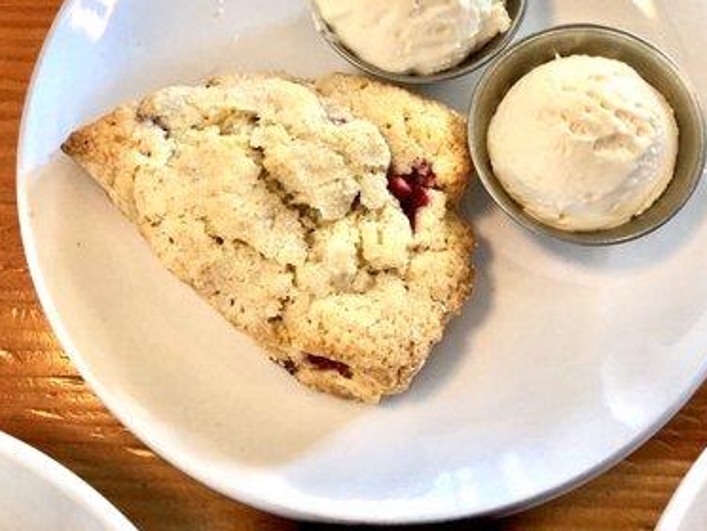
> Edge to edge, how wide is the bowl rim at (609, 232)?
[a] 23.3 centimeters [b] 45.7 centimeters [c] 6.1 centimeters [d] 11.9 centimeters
c
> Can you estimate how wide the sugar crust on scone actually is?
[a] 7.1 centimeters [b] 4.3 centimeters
a
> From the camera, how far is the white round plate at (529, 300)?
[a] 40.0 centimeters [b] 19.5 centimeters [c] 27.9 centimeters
a
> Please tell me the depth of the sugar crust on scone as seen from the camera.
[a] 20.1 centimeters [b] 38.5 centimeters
b
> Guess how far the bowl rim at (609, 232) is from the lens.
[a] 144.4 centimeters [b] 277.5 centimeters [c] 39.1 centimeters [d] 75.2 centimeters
c
